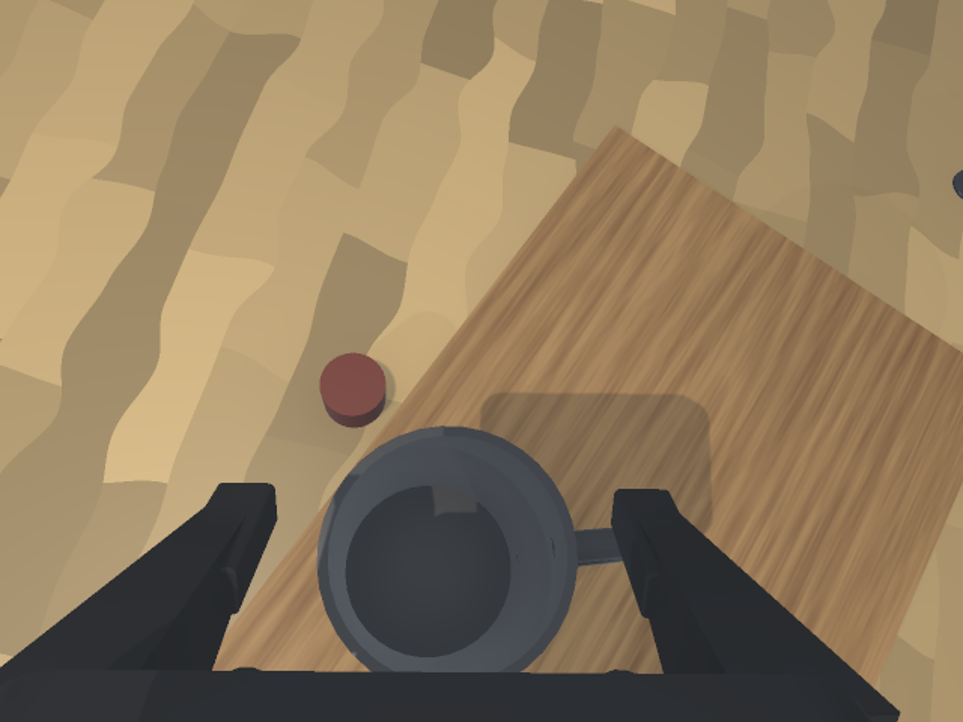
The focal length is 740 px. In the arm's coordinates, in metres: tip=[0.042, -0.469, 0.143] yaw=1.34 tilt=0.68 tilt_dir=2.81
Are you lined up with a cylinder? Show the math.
Cylinder: at (352, 390)
Where the gripper would land if lowered straight down: (410, 559)
Error right in the picture ≈ -0.027 m
Error up in the picture ≈ 0.066 m
Picture right, in the arm's axes = (cos(yaw), sin(yaw)) = (cos(1.34), sin(1.34)) = (0.229, 0.973)
Picture up, in the arm's axes = (-sin(yaw), cos(yaw)) = (-0.973, 0.229)
Move = error right · picture right + error up · picture up = -0.027 · (0.229, 0.973) + 0.066 · (-0.973, 0.229) = (-0.070, -0.011) m
New position = tip + move = (0.042, -0.469) + (-0.070, -0.011) = (-0.028, -0.480) m
Length of the move = √((-0.070)² + (-0.011)²) = 0.071 m
Lined up (within 0.02 m)? 0.071 ≥ 0.02, so no
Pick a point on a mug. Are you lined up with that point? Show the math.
Mug: at (452, 555)
Where the gripper would land if lowered straight down: (410, 559)
Error right in the picture ≈ 0.017 m
Error up in the picture ≈ 0.001 m
Picture right, in the arm's axes = (cos(yaw), sin(yaw)) = (cos(1.34), sin(1.34)) = (0.229, 0.973)
Picture up, in the arm's axes = (-sin(yaw), cos(yaw)) = (-0.973, 0.229)
Move = error right · picture right + error up · picture up = 0.017 · (0.229, 0.973) + 0.001 · (-0.973, 0.229) = (0.003, 0.017) m
New position = tip + move = (0.042, -0.469) + (0.003, 0.017) = (0.045, -0.452) m
Length of the move = √(0.003² + 0.017²) = 0.017 m
Lined up (within 0.02 m)? 0.017 < 0.02, so yes
